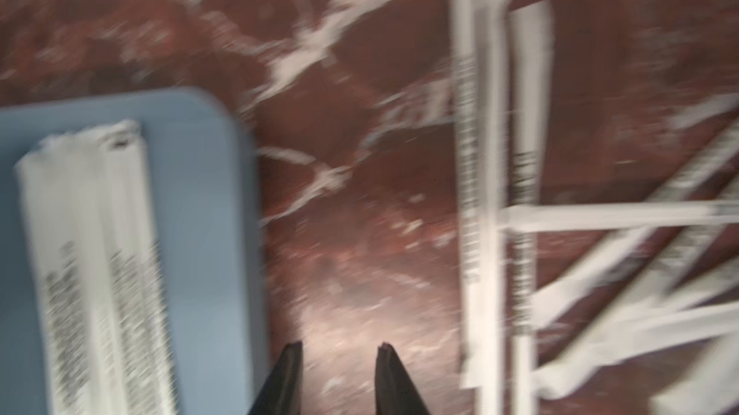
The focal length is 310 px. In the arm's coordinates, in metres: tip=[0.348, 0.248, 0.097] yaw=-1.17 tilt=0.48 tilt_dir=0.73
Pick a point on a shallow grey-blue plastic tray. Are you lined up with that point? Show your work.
Shallow grey-blue plastic tray: pixel (202, 160)
Where the gripper would land: (361, 276)
Gap right in the picture ≈ -0.102 m
Gap up in the picture ≈ 0.064 m
Picture right, in the arm's axes = (cos(yaw), sin(yaw)) = (cos(-1.17), sin(-1.17)) = (0.390, -0.921)
Picture up, in the arm's axes = (-sin(yaw), cos(yaw)) = (0.921, 0.390)
Move = gap right × picture right + gap up × picture up = -0.102 × (0.390, -0.921) + 0.064 × (0.921, 0.390) = (0.019, 0.119) m
Target = tip + move = (0.348, 0.248) + (0.019, 0.119) = (0.367, 0.367) m
Distance to move = √(0.019² + 0.119²) = 0.121 m
Lined up (within 0.02 m)? 0.121 ≥ 0.02, so no
